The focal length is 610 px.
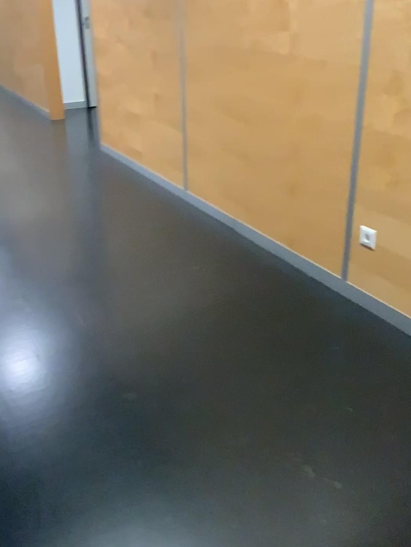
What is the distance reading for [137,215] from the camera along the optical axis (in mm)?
4017

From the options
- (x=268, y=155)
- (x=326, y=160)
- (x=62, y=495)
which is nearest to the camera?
(x=62, y=495)

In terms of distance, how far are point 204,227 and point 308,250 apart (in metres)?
0.89

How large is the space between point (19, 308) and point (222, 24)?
186 cm

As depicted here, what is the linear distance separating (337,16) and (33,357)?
1916 mm

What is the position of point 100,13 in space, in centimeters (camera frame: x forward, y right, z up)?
(473, -83, 206)

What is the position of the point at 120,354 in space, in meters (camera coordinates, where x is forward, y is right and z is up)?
(2.55, -0.35, -0.33)

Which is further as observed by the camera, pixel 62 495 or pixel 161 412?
pixel 161 412

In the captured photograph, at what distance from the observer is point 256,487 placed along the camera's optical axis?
188cm

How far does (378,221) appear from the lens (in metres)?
2.64

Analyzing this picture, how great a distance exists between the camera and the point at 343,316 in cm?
280

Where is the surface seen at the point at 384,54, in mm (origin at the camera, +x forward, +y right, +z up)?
(2374, 701, 864)

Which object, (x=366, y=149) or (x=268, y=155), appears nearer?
(x=366, y=149)

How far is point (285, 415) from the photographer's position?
2191mm

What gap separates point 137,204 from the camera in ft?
13.9

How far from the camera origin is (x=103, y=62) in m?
4.87

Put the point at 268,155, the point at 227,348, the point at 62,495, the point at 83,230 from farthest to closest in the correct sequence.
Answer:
the point at 83,230
the point at 268,155
the point at 227,348
the point at 62,495

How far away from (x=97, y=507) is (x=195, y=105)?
8.61 feet

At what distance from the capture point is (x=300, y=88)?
9.45 ft

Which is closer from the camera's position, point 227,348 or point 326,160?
point 227,348

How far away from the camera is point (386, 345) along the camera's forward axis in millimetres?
2578

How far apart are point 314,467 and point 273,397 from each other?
37 cm

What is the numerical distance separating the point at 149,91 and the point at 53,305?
6.59 ft
